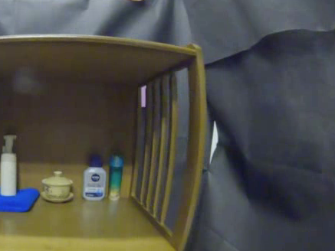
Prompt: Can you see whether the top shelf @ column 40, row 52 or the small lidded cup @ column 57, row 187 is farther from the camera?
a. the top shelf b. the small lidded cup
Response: b

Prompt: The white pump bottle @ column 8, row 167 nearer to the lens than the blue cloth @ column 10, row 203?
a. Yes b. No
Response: b

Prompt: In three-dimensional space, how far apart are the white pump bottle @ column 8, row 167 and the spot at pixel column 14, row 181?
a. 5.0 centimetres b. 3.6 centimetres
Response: a

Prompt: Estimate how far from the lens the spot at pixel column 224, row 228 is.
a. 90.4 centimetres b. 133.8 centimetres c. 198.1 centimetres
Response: a

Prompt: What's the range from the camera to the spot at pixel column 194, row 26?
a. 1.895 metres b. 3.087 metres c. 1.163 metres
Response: c

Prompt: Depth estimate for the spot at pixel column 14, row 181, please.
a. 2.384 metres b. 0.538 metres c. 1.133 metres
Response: b

